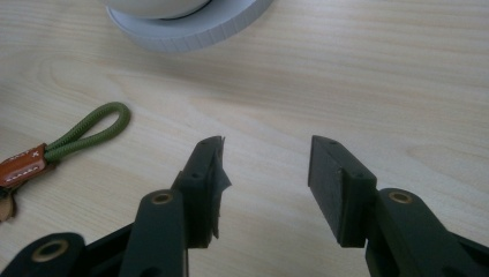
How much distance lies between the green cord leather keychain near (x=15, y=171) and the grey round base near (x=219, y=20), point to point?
Estimated: 18.4 centimeters.

